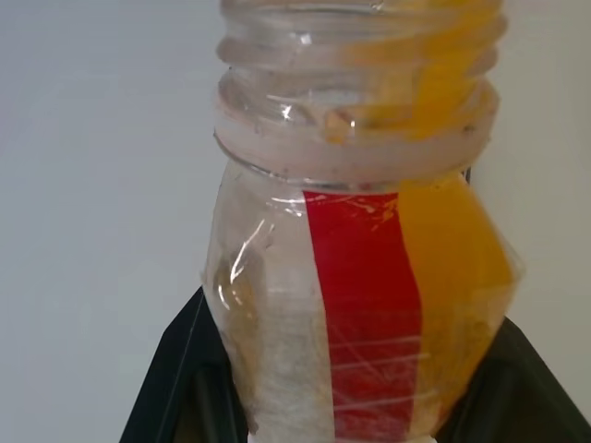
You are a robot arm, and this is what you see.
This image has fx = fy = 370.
<question>Estimate the true distance between the spot at pixel column 540, row 371 and the spot at pixel column 516, row 334.</question>
<answer>0.8 cm.</answer>
<question>Estimate the true distance between the spot at pixel column 567, row 411 and the spot at pixel column 186, row 367.
A: 3.3 cm B: 4.6 cm C: 6.5 cm</question>
<answer>C: 6.5 cm</answer>
<question>Estimate the true distance between the spot at pixel column 263, row 400 and the spot at pixel column 281, row 382.</question>
<answer>0.5 cm.</answer>
<question>The spot at pixel column 567, row 411 — depth?
A: 3.7 cm B: 6.2 cm</question>
<answer>B: 6.2 cm</answer>
<question>What's the depth to the spot at pixel column 223, row 366?
A: 6.2 cm B: 3.2 cm</question>
<answer>A: 6.2 cm</answer>
<question>In this photo, does the spot at pixel column 263, row 400 lie less than 4 cm from the point the shot was taken from?
A: Yes B: No</question>
<answer>B: No</answer>
<question>Tell me the distance from the camera to the spot at pixel column 516, row 334.
A: 4.7 cm B: 7.2 cm</question>
<answer>B: 7.2 cm</answer>
<question>depth from camera for the spot at pixel column 186, row 367
A: 2.9 cm B: 1.4 cm C: 6.1 cm</question>
<answer>C: 6.1 cm</answer>
